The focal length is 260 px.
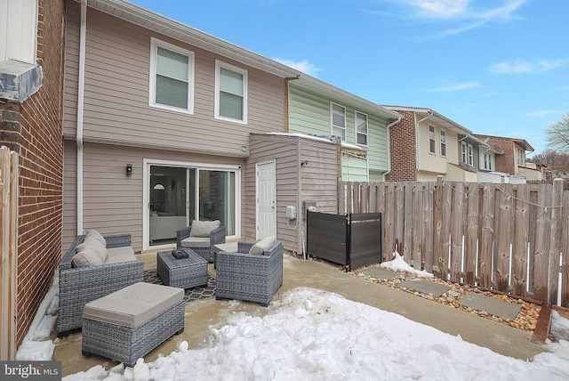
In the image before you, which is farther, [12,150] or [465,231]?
[465,231]

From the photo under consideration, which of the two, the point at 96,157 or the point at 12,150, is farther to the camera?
the point at 96,157

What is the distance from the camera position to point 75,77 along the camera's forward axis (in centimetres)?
516

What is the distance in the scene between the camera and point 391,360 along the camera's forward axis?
2.13m

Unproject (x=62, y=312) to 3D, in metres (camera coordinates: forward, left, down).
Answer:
(2.68, 2.25, 1.24)

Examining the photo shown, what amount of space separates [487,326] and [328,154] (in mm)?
4530

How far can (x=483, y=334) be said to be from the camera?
2.69m

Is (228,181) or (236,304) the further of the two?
(228,181)

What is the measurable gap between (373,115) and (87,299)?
37.1ft

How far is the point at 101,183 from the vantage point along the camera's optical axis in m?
5.52

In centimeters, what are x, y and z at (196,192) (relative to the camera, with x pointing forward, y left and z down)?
(678, 227, 6)

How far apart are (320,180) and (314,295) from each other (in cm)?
323

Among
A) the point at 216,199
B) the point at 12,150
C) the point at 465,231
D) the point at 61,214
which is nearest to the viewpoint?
the point at 12,150

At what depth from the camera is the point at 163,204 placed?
6336 mm

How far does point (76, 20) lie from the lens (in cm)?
519

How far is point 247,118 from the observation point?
24.6 ft

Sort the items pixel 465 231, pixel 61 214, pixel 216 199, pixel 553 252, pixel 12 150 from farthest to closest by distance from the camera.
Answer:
pixel 216 199 → pixel 61 214 → pixel 465 231 → pixel 553 252 → pixel 12 150

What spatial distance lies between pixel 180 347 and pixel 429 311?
2839 mm

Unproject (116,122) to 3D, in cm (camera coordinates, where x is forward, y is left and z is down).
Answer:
(553, 354, -143)

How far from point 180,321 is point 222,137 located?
5.12 meters

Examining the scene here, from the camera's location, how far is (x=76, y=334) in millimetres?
2748

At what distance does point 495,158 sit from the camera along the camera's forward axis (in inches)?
909

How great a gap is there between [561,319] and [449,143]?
1318 centimetres
